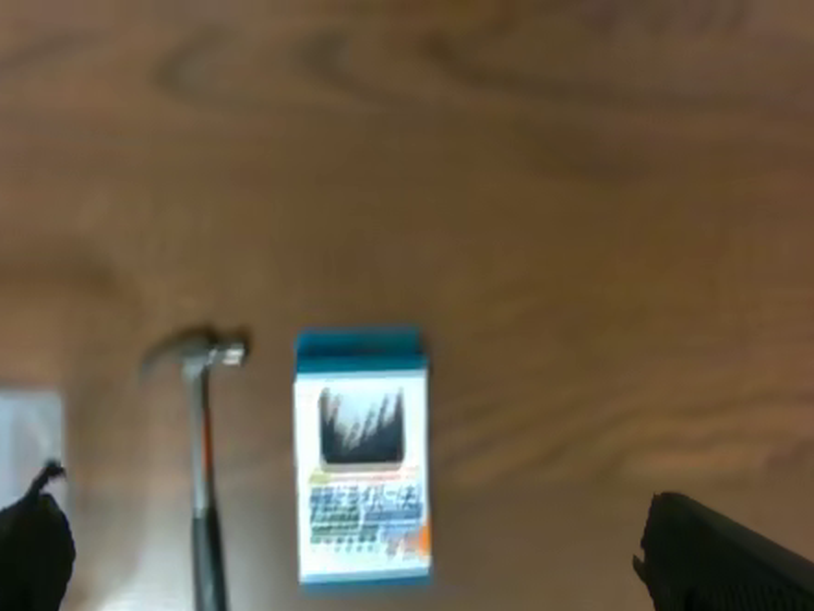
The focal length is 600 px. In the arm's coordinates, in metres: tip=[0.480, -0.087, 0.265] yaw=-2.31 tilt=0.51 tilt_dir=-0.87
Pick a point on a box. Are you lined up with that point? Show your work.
Box: pixel (362, 429)
Going straight down, the gripper lands at: (320, 418)
Gap right in the picture ~ 0.024 m
Gap up in the picture ~ -0.006 m
Picture right, in the arm's axes = (cos(yaw), sin(yaw)) = (cos(-2.31), sin(-2.31)) = (-0.674, -0.739)
Picture up, in the arm's axes = (-sin(yaw), cos(yaw)) = (0.739, -0.674)
Move = gap right * picture right + gap up * picture up = 0.024 * (-0.674, -0.739) + (-0.006) * (0.739, -0.674) = (-0.021, -0.014) m
New position = tip + move = (0.480, -0.087) + (-0.021, -0.014) = (0.459, -0.101) m
Distance to move = sqrt((-0.021)**2 + (-0.014)**2) = 0.025 m
Lined up (within 0.02 m)? 0.025 >= 0.02, so no
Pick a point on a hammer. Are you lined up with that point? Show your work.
Hammer: pixel (198, 347)
Going straight down, the gripper lands at: (320, 418)
Gap right in the picture ~ -0.072 m
Gap up in the picture ~ 0.040 m
Picture right, in the arm's axes = (cos(yaw), sin(yaw)) = (cos(-2.31), sin(-2.31)) = (-0.674, -0.739)
Picture up, in the arm's axes = (-sin(yaw), cos(yaw)) = (0.739, -0.674)
Move = gap right * picture right + gap up * picture up = -0.072 * (-0.674, -0.739) + 0.040 * (0.739, -0.674) = (0.078, 0.026) m
New position = tip + move = (0.480, -0.087) + (0.078, 0.026) = (0.558, -0.061) m
Distance to move = sqrt(0.078**2 + 0.026**2) = 0.082 m
Lined up (within 0.02 m)? 0.082 >= 0.02, so no
